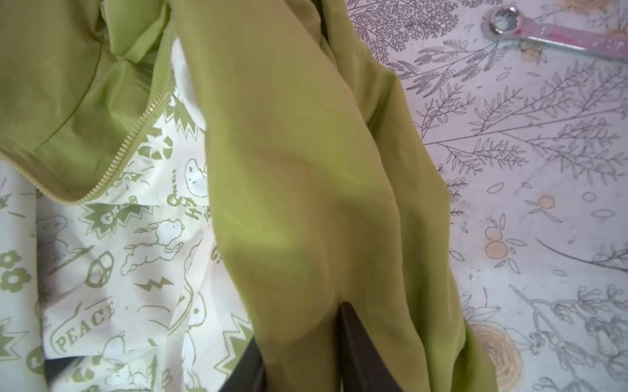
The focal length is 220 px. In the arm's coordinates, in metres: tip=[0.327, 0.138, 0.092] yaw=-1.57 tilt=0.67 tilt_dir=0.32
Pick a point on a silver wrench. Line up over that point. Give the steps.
Silver wrench: at (509, 23)
Where the gripper would land: (307, 317)
Offset right in the image ≈ 0.133 m
Offset up in the image ≈ 0.172 m
Image right, in the arm's axes = (cos(yaw), sin(yaw)) = (cos(-1.57), sin(-1.57)) = (0.001, -1.000)
Image up, in the arm's axes = (-sin(yaw), cos(yaw)) = (1.000, 0.001)
Move = offset right * image right + offset up * image up = 0.133 * (0.001, -1.000) + 0.172 * (1.000, 0.001) = (0.172, -0.133) m
Goal = tip + move = (0.327, 0.138) + (0.172, -0.133) = (0.499, 0.005) m
Distance to move = sqrt(0.172^2 + (-0.133)^2) = 0.217 m
Lined up before the move (within 0.02 m)? 0.217 >= 0.02, so no
